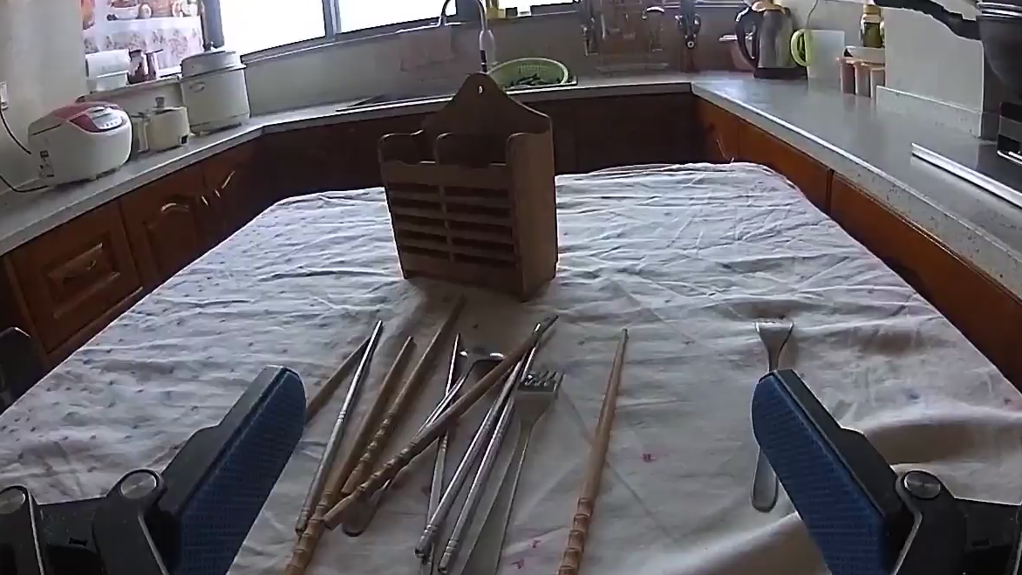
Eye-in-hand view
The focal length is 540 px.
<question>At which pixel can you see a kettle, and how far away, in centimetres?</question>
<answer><766, 40>, 149.7 cm</answer>
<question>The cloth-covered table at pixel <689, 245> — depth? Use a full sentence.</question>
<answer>The cloth-covered table at pixel <689, 245> has a depth from the camera of 51.4 cm.</answer>
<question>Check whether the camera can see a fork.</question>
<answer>yes</answer>
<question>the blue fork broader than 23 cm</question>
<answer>I can't spot any blue fork.</answer>
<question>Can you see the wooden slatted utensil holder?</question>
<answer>yes</answer>
